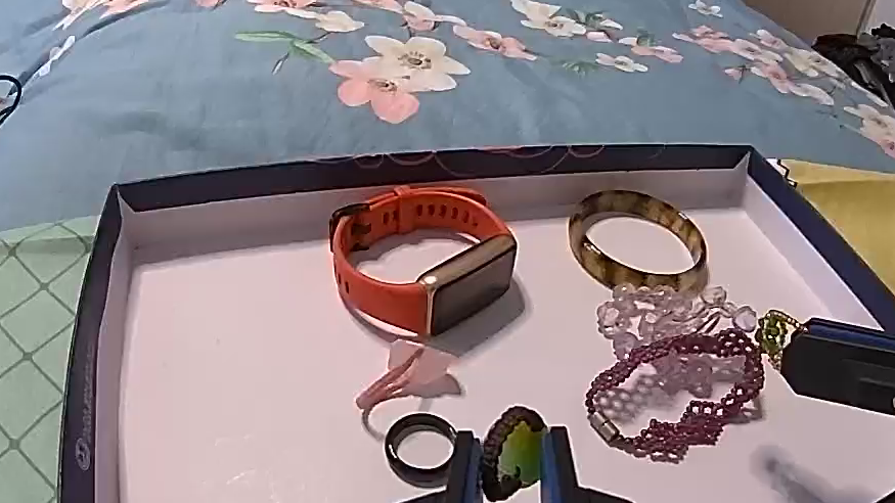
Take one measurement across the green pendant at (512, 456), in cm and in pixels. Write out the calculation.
Actual size ≈ 1.9 cm
Edges: (508, 498), (517, 406)
Size in pixels = √((517 − 508)² + (498 − 406)²) = 92 px
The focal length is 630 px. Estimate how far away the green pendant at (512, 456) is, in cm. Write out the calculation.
Distance = focal length × actual size / size in pixels = 630 × 1.9 / 92 = 13.0 cm
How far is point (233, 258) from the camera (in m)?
0.22
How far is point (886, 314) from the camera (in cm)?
23.5
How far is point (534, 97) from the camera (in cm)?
50.9
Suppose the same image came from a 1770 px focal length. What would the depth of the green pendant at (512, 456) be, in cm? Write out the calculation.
Distance = focal length × actual size / size in pixels = 1770 × 1.9 / 92 = 36.6 cm
